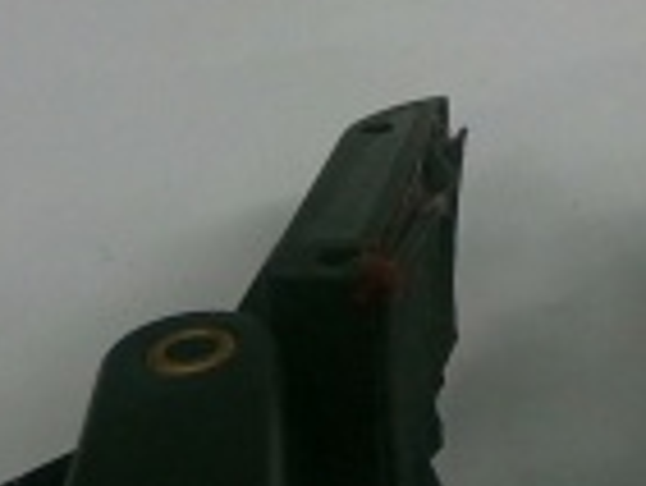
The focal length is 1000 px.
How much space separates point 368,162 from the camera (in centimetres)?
8.4

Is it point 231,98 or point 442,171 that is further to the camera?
point 231,98

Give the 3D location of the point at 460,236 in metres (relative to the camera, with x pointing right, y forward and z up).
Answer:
(0.017, 0.124, 0.001)

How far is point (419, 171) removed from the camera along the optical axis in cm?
8.2

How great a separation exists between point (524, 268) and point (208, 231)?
39mm

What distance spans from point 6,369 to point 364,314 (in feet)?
0.215

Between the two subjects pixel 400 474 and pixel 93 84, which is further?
pixel 93 84

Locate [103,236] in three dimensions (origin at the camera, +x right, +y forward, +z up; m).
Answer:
(-0.025, 0.129, 0.001)

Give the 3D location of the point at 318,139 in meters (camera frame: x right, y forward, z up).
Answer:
(0.000, 0.132, 0.013)

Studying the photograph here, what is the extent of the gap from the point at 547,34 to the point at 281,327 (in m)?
0.081

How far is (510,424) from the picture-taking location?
0.111m

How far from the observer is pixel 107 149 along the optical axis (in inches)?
5.32

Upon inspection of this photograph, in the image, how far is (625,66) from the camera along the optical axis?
0.132 m

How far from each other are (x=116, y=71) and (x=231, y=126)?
1.8 centimetres

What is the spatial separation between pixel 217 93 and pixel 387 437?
0.075 m

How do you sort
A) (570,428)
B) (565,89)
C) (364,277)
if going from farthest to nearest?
(565,89) > (570,428) > (364,277)

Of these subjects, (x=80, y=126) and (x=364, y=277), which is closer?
(x=364, y=277)

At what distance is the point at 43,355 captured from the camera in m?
0.123

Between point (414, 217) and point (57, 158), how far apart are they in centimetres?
7.0

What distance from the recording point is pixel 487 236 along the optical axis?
12.3 cm

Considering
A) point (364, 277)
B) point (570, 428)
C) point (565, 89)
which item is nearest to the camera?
point (364, 277)

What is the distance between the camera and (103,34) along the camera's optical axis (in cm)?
14.4

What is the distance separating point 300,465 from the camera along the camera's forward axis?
0.073m
